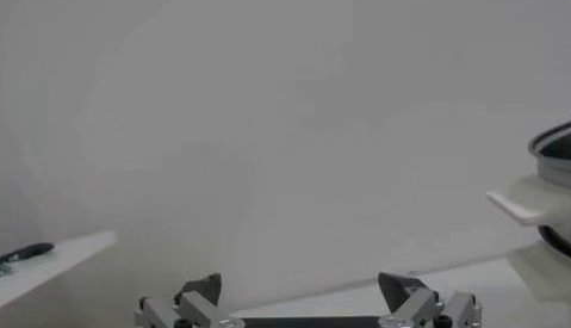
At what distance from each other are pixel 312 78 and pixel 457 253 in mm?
366

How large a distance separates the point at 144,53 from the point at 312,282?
480mm

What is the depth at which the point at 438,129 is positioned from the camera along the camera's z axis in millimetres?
607

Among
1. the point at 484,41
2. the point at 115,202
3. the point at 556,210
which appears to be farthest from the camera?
the point at 115,202

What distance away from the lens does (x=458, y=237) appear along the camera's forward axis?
0.628 meters

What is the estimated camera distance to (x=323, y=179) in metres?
0.645

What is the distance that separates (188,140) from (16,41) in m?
0.353

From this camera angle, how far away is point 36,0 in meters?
0.671

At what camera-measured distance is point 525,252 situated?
1.062ft

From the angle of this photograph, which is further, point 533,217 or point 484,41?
point 484,41

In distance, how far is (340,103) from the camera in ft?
2.041

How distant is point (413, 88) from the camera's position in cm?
60.3

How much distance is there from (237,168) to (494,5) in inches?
17.81

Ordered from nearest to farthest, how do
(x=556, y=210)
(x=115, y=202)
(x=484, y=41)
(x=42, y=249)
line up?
1. (x=556, y=210)
2. (x=42, y=249)
3. (x=484, y=41)
4. (x=115, y=202)

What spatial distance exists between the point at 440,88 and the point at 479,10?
4.66 inches

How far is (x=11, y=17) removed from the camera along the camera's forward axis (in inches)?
26.83

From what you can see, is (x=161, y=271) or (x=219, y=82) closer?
(x=219, y=82)

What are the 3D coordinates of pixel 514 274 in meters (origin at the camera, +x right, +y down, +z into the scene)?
(0.331, 0.160, 0.557)

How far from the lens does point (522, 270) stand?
12.04 inches

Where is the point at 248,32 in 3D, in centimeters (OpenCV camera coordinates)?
(-5.8, -20.4, 62.7)

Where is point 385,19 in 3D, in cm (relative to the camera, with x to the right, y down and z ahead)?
(14.8, -21.2, 59.4)

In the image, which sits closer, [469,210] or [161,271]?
[469,210]

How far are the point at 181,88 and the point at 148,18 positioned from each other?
4.84 inches
